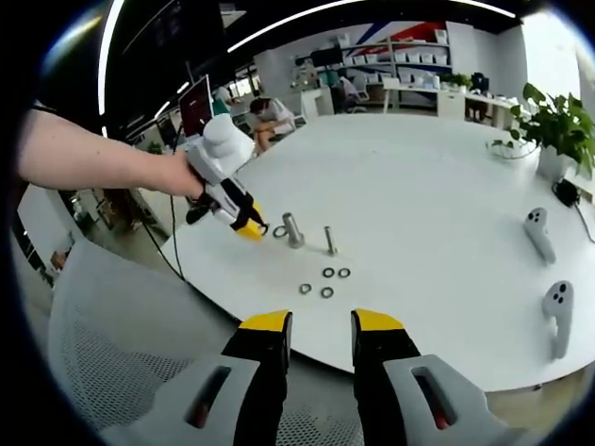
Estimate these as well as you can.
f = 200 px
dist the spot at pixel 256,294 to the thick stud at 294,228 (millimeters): 133
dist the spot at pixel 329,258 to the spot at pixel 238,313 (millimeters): 182
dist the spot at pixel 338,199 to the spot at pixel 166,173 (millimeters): 357
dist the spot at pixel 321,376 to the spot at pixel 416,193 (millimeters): 403
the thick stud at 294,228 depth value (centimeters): 35
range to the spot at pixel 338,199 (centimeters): 45
